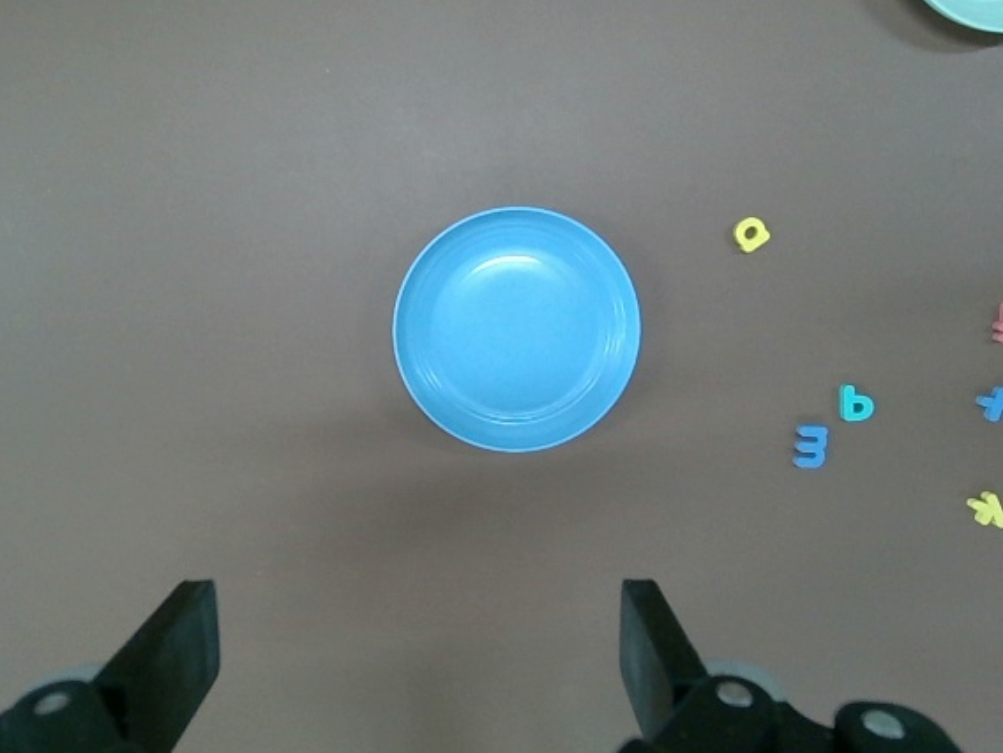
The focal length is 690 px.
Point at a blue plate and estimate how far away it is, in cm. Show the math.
Position in the image: (516, 320)
Edges: (394, 329), (640, 329)
Apparent size = 640 − 394 = 246 px
True size ≈ 19.7 cm
Distance = focal length × true size ÷ apparent size = 690 × 19.7 ÷ 246 = 55.3 cm
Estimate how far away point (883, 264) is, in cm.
56.7
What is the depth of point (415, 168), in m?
0.556
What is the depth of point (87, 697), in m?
0.105
